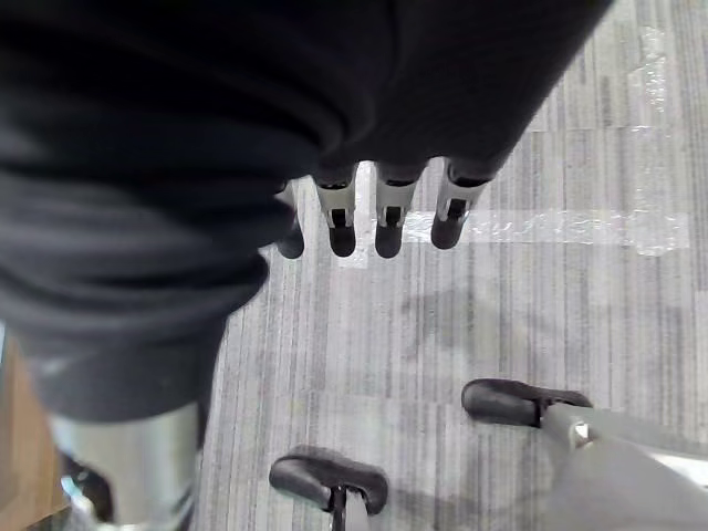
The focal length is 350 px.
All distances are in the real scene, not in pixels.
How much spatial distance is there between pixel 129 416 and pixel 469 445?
595 millimetres

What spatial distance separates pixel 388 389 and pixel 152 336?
0.572 m

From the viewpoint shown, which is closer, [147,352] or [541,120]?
[147,352]

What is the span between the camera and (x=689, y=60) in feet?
1.681

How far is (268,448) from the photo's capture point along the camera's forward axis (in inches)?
25.59

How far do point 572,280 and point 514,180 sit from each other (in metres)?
0.180

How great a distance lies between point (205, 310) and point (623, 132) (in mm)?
696

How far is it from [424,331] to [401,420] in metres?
0.158

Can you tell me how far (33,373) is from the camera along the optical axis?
0.238ft

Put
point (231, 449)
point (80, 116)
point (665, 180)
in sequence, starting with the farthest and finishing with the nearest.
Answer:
point (231, 449) > point (665, 180) > point (80, 116)

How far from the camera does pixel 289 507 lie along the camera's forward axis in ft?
2.079

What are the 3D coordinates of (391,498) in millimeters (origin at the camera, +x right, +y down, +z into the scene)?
(91, 368, 591)

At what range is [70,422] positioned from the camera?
0.260ft

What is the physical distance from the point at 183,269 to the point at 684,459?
373mm

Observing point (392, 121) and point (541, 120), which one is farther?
point (541, 120)

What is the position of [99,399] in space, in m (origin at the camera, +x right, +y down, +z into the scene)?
(-0.054, 0.027, 0.079)

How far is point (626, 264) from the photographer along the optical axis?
20.58 inches

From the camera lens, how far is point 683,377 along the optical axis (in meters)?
0.498

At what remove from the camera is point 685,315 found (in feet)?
1.642

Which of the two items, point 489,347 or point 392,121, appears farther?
point 489,347

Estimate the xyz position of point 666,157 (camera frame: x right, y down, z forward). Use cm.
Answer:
(49.3, -18.5, 51.7)

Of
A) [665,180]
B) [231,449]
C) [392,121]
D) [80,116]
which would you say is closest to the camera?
[80,116]

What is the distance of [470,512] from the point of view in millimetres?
559
